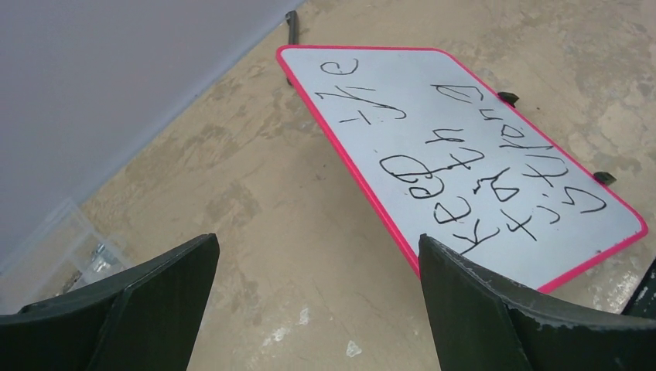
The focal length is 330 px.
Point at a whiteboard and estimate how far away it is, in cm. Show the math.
Location: (468, 179)
Endpoints: (294, 45), (569, 278)
Size in the image = √((569 − 294)² + (278 − 45)²) = 360 px
Actual size ≈ 35.8 cm
Distance from the camera = focal length × actual size ÷ size in the image = 330 × 35.8 ÷ 360 = 32.8 cm
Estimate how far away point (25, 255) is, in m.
0.568
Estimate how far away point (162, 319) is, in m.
0.098
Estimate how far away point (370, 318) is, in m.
0.383
